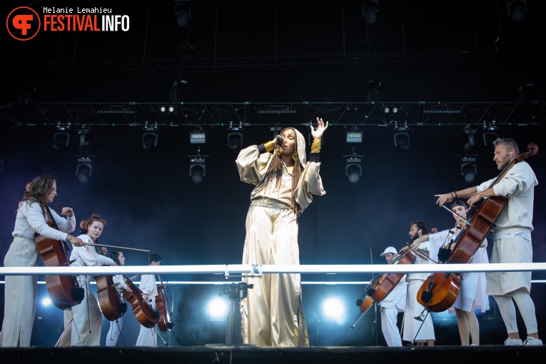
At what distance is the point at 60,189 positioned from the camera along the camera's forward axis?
11477mm

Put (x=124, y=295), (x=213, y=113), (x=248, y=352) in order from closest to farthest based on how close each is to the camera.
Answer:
1. (x=248, y=352)
2. (x=124, y=295)
3. (x=213, y=113)

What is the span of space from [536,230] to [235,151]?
6.69 meters

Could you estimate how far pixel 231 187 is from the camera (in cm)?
1132

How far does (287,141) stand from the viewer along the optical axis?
171 inches

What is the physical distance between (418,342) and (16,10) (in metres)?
9.79

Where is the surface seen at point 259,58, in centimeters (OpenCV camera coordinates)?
(-30, -277, 1116)

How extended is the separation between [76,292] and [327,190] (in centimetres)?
738

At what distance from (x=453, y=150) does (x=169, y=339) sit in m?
7.17

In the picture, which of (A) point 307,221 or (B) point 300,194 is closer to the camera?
(B) point 300,194

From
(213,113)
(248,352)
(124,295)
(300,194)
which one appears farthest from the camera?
(213,113)

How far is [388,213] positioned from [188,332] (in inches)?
194

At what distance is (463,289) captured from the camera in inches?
202

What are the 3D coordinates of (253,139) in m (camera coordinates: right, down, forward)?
(-0.45, -0.98, 11.50)

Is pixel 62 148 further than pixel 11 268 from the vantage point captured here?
Yes

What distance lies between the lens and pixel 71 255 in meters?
6.23

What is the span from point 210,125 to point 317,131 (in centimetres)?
674

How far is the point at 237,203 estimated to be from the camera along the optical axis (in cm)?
1120

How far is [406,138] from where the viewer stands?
10.1 m

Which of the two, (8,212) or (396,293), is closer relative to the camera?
(396,293)

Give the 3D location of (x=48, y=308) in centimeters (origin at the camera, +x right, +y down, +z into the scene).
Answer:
(-440, 248, 971)

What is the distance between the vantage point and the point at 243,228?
36.3 ft

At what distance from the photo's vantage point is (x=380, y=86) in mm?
9930
